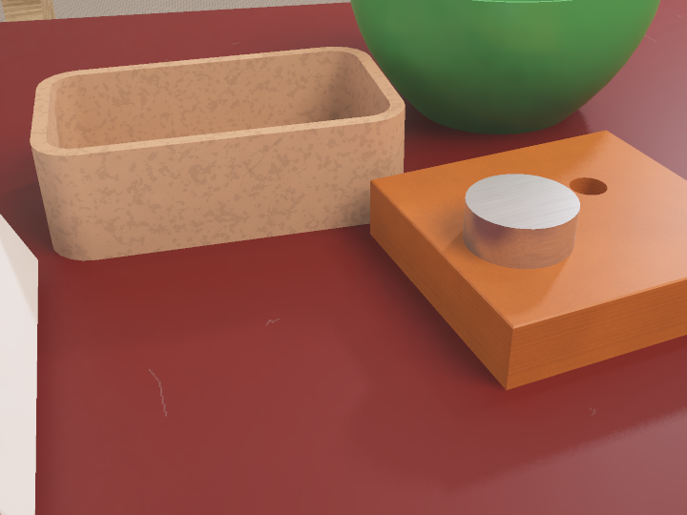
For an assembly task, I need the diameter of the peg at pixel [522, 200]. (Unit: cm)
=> approximately 3.4 cm
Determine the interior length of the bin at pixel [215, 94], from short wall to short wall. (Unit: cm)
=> approximately 12.0 cm
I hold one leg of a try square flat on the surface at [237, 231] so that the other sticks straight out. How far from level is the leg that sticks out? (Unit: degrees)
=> approximately 0 degrees
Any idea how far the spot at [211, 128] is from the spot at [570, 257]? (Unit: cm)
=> approximately 17.1 cm
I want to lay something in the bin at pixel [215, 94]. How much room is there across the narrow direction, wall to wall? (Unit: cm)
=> approximately 6.7 cm
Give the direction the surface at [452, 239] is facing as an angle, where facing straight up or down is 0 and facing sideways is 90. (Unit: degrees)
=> approximately 0 degrees
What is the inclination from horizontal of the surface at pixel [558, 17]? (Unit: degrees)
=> approximately 87 degrees
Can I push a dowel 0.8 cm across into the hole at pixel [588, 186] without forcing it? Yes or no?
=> yes
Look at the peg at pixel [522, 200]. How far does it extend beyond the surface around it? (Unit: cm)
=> approximately 1.4 cm
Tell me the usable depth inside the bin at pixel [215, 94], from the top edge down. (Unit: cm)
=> approximately 3.5 cm
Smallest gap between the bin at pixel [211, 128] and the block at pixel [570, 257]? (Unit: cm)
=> approximately 0.6 cm
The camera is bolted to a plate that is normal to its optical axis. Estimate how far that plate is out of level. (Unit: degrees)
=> approximately 57 degrees
